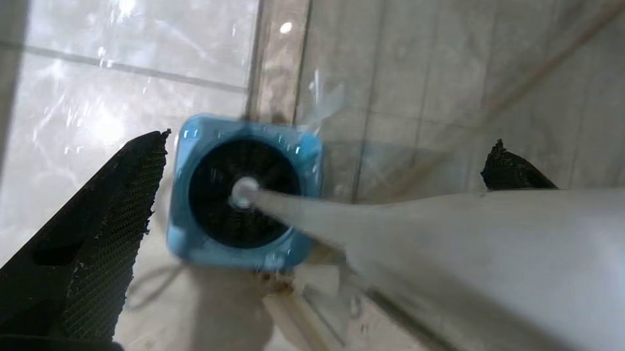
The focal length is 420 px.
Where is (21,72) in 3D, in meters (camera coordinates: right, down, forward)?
(-0.279, -0.098, 0.383)

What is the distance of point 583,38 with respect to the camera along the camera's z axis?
54.9cm

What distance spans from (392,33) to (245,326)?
0.37 meters

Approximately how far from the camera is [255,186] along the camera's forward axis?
0.990 feet

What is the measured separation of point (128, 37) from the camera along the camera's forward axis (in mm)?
410

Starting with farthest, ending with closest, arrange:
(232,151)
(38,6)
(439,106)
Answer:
(439,106) → (38,6) → (232,151)

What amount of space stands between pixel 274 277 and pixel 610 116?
0.48 metres

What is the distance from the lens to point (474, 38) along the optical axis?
1.653 ft

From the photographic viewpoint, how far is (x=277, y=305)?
0.40 metres

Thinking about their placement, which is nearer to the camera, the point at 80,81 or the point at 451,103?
the point at 80,81

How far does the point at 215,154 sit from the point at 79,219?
0.684 feet

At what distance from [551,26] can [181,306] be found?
1.800 feet

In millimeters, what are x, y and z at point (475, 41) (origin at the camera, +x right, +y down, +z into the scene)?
(188, -156, 505)

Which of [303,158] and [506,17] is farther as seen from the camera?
[506,17]

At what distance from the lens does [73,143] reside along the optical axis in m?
0.40

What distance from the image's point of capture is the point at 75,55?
397 mm

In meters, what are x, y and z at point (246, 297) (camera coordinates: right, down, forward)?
(-0.076, 0.138, 0.474)

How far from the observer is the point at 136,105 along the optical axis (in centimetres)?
41.6

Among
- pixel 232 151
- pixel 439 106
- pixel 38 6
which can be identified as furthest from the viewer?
pixel 439 106

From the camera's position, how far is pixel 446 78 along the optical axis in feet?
1.63

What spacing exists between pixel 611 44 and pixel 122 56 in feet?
1.94

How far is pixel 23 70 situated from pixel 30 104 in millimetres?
33
